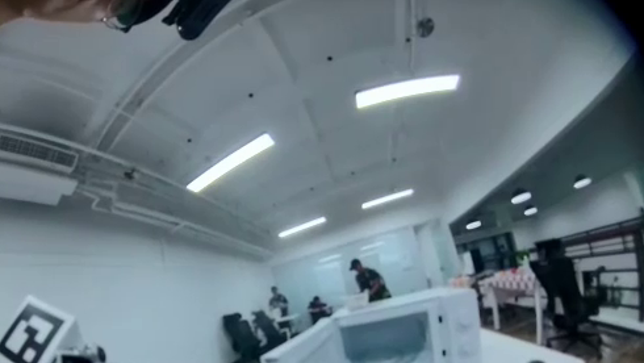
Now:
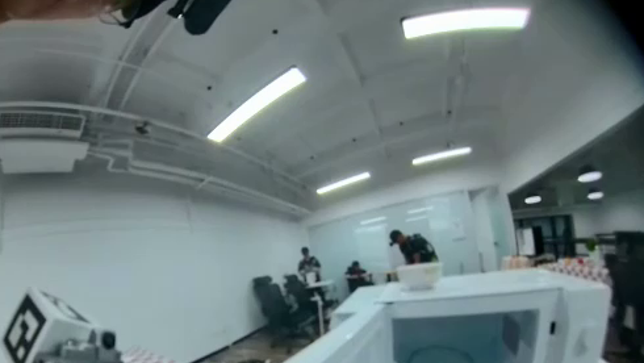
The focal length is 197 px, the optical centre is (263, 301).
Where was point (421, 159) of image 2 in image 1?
[369, 203]
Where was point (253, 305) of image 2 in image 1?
[223, 342]
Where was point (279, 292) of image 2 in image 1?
[248, 328]
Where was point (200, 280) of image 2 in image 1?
[173, 318]
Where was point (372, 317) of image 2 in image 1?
[323, 326]
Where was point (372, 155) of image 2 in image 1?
[327, 201]
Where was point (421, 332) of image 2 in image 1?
[365, 339]
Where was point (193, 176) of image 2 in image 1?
[170, 221]
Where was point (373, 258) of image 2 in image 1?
[332, 292]
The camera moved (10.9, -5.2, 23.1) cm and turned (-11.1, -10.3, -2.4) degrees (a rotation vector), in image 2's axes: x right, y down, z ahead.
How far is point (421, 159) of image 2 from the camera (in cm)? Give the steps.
In image 1: (369, 203)
Lens distortion: too large to triangulate
Depth: about 278.8 cm
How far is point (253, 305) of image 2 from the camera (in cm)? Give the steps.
In image 1: (223, 342)
Lens distortion: small
Without the rotation = (223, 342) rotated by (11.1, 10.3, 2.4) degrees = (259, 302)
Shift in x = 259 - 253 = 6 px, too small to triangulate
Depth: about 396.2 cm
